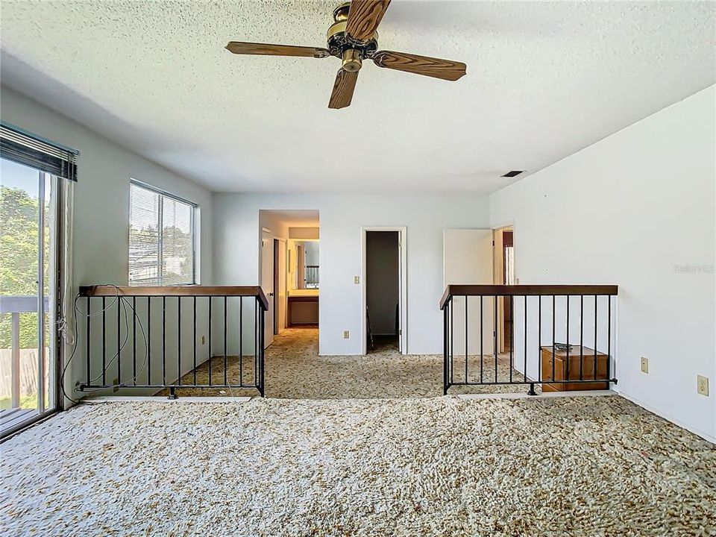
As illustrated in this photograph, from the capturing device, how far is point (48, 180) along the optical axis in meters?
2.64

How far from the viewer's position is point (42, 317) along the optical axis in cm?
262

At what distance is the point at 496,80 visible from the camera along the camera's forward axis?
2211mm

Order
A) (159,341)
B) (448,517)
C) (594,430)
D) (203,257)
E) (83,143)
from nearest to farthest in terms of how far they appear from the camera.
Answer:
(448,517)
(594,430)
(83,143)
(159,341)
(203,257)

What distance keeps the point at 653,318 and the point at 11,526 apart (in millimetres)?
3798

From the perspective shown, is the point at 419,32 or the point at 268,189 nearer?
the point at 419,32

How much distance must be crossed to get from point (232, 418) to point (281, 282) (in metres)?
5.02

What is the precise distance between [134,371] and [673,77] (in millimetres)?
4587

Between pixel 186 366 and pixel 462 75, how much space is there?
4.42m

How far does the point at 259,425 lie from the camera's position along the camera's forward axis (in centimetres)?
245

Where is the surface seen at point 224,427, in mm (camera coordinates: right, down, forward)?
(-845, 1011, 2410)

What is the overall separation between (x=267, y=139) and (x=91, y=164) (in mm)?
1386

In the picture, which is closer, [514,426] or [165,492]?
[165,492]

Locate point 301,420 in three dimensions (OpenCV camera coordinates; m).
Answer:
(-0.37, 1.01, 2.52)

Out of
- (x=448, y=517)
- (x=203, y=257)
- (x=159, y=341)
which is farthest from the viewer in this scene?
(x=203, y=257)

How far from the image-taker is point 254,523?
1.62 metres

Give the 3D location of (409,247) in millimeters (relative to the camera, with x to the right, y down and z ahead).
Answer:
(772, -305, 5652)

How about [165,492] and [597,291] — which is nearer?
[165,492]

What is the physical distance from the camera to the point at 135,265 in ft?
12.1

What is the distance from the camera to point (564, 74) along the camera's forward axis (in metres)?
2.11

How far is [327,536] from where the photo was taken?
1.55 metres

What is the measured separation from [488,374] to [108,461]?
394cm

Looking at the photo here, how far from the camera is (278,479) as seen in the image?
191 cm
